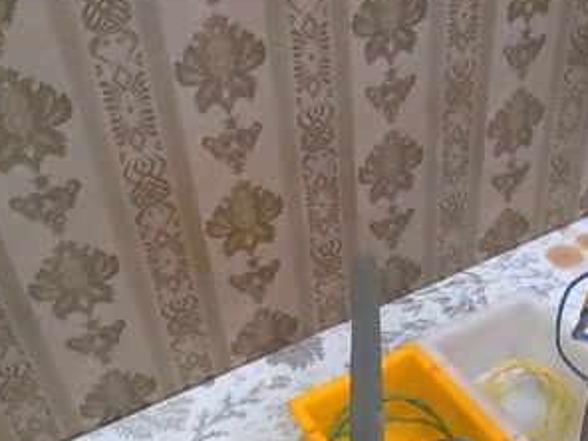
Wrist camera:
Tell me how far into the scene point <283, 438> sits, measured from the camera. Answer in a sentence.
Its depth is about 65.6 cm.
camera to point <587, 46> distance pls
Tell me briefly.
About 73.0 cm.
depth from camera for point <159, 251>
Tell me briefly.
Approximately 62.4 cm.
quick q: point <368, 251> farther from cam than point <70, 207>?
yes
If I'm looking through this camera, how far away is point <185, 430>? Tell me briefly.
Approximately 67.4 cm.
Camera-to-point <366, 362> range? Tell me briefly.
9.5 cm from the camera.
